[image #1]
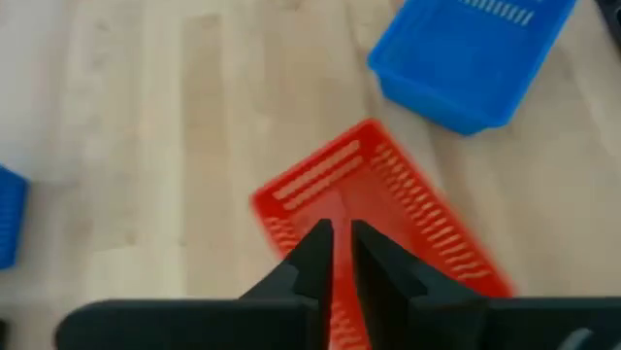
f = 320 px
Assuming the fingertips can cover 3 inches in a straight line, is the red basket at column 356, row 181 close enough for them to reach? no
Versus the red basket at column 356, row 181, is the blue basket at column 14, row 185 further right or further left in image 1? left
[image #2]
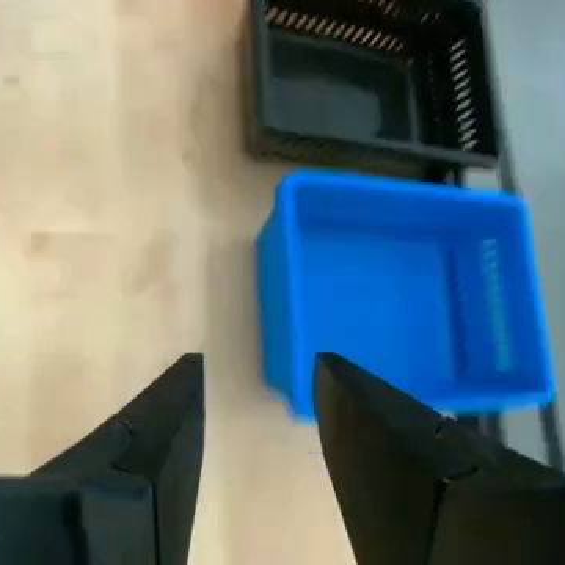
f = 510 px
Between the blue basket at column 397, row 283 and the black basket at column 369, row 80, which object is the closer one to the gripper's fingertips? the blue basket
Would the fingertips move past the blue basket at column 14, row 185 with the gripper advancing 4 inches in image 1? no
